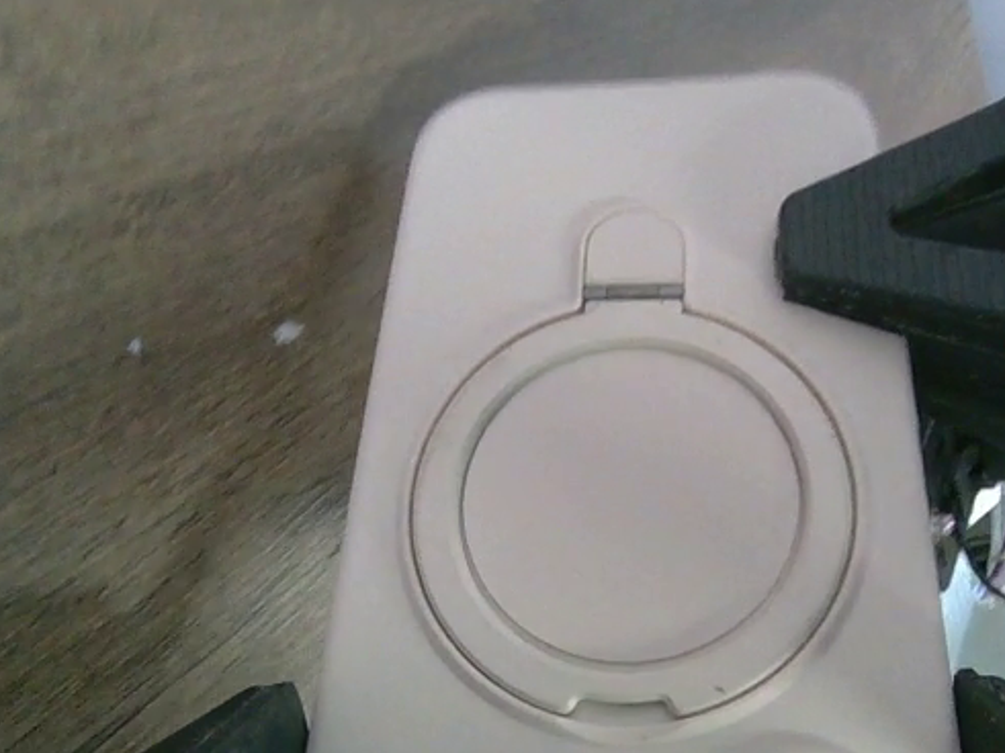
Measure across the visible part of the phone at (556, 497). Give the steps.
True size ~ 7.1 cm
Endpoints: (355, 497), (926, 497)
Size in the image = 926 - 355 = 571 px
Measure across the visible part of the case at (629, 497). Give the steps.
True size ~ 7.1 cm
Endpoints: (351, 500), (924, 495)
Size in the image = sqrt((924 - 351)**2 + (500 - 495)**2) = 573 px
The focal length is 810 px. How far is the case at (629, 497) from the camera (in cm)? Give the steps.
Distance = focal length * true size / size in the image = 810 * 7.1 / 573 = 10.0 cm
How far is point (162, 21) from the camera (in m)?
0.114
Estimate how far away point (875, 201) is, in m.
0.110
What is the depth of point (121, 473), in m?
0.106
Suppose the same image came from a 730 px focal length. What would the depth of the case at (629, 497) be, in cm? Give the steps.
Distance = focal length * true size / size in the image = 730 * 7.1 / 573 = 9.0 cm
